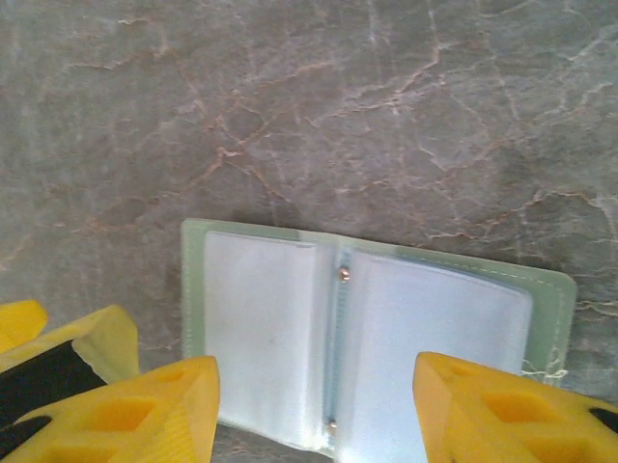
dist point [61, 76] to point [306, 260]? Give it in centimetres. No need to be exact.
21
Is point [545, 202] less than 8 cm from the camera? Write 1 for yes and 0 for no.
0
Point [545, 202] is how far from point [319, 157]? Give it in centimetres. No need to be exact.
8
